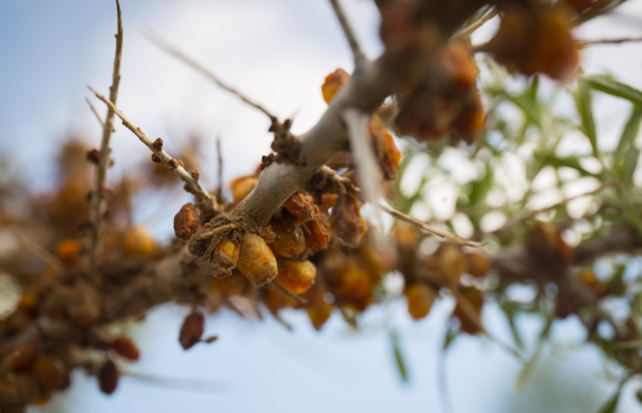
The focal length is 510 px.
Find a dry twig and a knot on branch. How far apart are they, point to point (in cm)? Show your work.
Dry twig: at (163, 155), depth ≈ 7.7 cm
Knot on branch: at (284, 141), depth ≈ 7.2 cm
Gap in the image plane ≈ 1.9 cm
Depth gap = 7.7 - 7.2 = 0.5 cm
Distance = √(gap in the image plane² + depth gap²) = √(1.9² + 0.5²) = 2.0 cm
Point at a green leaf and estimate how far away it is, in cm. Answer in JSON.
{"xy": [586, 113], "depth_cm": 12.8}
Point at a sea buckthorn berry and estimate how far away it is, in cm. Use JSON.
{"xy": [347, 219], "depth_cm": 8.0}
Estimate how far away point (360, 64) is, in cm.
6.5
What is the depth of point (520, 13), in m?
0.06
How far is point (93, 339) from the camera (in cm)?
14.5
